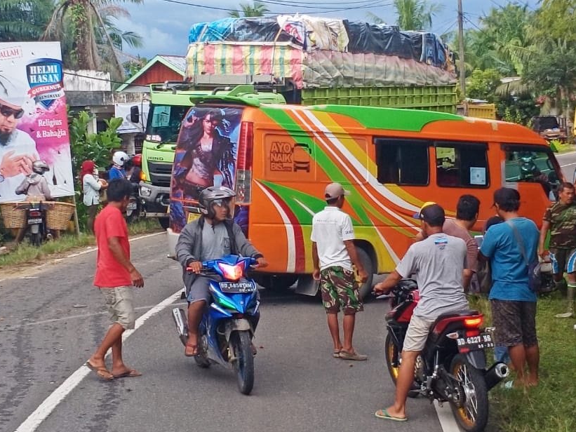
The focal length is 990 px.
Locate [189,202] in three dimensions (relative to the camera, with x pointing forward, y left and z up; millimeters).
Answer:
(12539, 1250, 173)

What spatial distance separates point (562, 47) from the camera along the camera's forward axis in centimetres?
5033

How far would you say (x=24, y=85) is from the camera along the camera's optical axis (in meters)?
18.0

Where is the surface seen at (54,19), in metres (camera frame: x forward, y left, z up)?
(36.36, 8.61, 7.22)

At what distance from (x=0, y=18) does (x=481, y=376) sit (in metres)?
45.0

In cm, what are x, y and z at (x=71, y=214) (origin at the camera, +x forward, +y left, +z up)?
(1906, 416, 3)

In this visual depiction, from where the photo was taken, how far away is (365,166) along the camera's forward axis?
1301 centimetres

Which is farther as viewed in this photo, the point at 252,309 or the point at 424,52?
the point at 424,52

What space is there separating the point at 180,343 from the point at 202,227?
1922 mm

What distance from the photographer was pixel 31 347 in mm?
9950

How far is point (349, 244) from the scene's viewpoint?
9.44 m

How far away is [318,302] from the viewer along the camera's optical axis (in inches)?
511

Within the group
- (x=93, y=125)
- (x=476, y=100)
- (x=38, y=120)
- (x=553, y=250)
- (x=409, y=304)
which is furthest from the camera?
(x=476, y=100)

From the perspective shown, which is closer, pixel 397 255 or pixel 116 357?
pixel 116 357

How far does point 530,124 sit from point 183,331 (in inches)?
1785

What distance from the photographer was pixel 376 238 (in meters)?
13.1

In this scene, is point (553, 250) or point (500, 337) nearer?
point (500, 337)

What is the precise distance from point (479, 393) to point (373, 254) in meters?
6.18

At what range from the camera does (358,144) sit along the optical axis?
1296 cm

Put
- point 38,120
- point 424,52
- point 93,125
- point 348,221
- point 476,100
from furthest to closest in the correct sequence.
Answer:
point 476,100 > point 93,125 > point 424,52 > point 38,120 > point 348,221

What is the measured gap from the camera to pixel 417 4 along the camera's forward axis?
178 ft

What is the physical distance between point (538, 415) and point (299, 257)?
520cm

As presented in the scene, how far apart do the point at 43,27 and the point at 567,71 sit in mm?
26655
